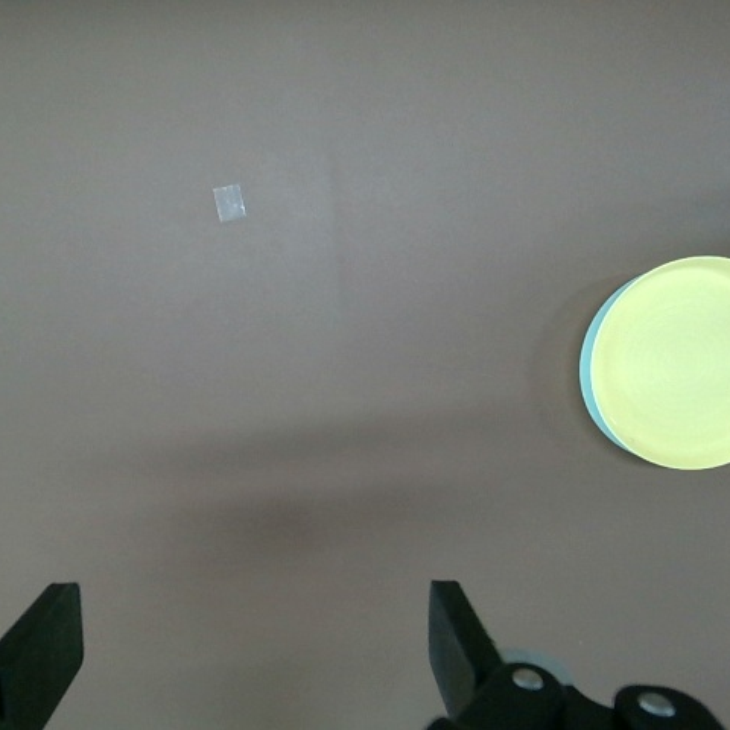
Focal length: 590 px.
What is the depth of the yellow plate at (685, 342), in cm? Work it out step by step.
True span ≈ 18.7 cm
Opposite edges: (682, 259), (682, 467)
Span in the image = 467 - 259 = 208 px
Distance = focal length · true span / span in the image = 590 · 18.7 / 208 = 53.0 cm
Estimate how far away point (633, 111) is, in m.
0.512
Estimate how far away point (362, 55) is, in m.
0.512
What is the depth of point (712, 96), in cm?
50.9
